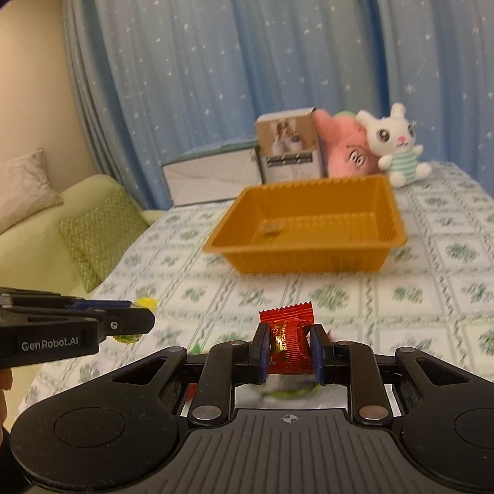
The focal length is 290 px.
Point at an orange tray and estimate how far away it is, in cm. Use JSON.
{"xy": [327, 225], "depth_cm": 49.3}
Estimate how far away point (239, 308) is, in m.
0.368
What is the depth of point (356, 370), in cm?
7.7
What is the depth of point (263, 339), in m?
0.111
